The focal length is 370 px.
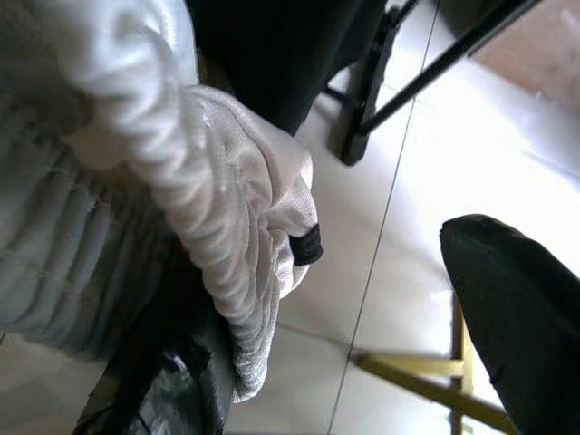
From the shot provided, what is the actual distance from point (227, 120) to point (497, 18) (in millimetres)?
443

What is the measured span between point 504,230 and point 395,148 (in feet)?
2.51

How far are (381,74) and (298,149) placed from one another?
706 millimetres

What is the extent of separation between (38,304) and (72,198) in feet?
0.06

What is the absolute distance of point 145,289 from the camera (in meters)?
0.08

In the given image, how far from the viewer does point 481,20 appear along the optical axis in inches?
16.61

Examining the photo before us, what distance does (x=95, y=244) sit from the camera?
68mm

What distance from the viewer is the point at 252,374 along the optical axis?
7.5cm

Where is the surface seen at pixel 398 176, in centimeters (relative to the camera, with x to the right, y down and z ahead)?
(23.6, -8.4, 80.2)

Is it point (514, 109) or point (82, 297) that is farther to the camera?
point (514, 109)

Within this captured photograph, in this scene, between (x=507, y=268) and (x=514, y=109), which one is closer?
(x=507, y=268)

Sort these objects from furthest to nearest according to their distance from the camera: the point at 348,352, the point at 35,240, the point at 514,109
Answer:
the point at 514,109 → the point at 348,352 → the point at 35,240

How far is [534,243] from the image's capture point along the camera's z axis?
0.251ft

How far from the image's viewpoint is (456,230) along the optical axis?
0.300 feet

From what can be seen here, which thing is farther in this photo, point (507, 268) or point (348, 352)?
point (348, 352)

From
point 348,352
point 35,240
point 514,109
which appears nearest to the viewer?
point 35,240

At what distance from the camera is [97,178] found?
0.228ft

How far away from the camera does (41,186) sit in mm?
62

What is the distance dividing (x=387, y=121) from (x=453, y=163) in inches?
7.56

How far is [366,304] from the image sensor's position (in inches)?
28.38

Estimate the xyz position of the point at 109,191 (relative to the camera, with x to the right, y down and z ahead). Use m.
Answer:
(-0.035, -0.004, 0.071)

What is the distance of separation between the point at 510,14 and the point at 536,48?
59.8 cm

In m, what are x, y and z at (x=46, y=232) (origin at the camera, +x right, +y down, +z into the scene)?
(-0.041, 0.003, 0.062)
